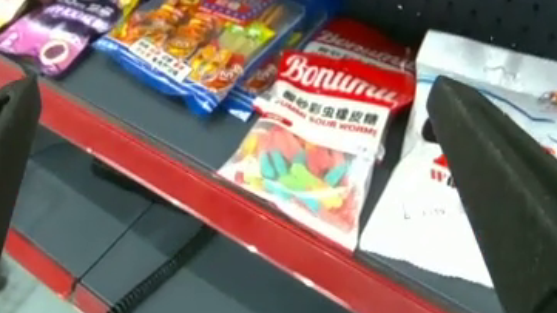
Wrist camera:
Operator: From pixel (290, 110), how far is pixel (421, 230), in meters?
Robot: Roughly 0.140 m.
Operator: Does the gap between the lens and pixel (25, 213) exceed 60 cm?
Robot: Yes
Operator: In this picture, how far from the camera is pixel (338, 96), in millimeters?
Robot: It's about 454 mm away.
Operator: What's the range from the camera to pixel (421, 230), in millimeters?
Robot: 408 mm, roughly.
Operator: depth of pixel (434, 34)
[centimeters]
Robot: I'd estimate 47.9 cm.
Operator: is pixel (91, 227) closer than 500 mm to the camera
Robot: No
